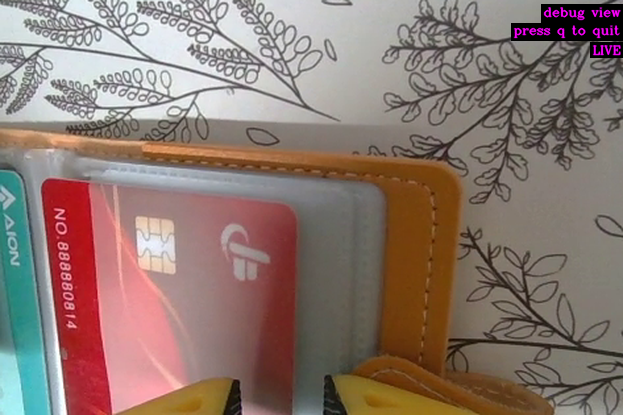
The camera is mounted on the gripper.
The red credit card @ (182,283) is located 0.029 metres from the end effector's fingertips.
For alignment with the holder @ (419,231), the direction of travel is right.
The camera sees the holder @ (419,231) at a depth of 0.087 metres.
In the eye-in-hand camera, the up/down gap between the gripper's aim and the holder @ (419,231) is 0.031 metres up.
